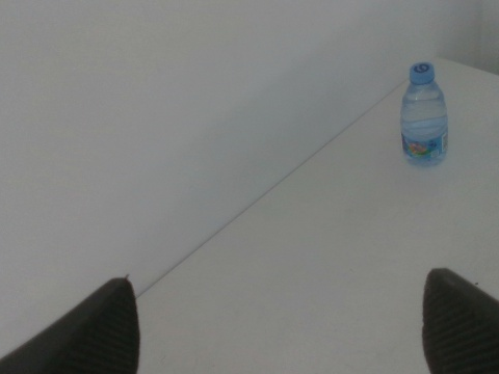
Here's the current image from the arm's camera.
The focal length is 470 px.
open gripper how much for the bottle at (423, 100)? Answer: 6.2 centimetres
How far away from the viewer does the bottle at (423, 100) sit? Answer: 64.1 centimetres
